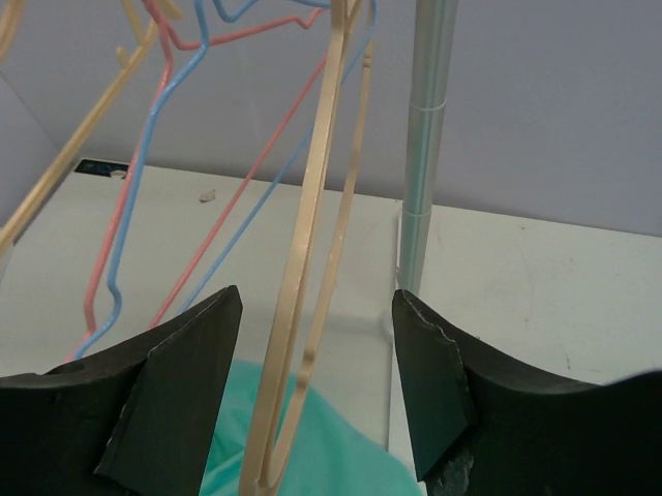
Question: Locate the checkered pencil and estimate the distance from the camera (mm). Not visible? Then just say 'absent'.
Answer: absent

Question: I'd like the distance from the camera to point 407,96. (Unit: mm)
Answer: I'd say 526 millimeters.

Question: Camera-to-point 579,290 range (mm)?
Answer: Roughly 561 millimeters from the viewpoint.

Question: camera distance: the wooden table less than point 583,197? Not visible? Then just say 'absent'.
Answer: absent

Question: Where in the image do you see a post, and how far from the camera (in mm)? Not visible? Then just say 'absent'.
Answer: 424,155, 267 millimeters

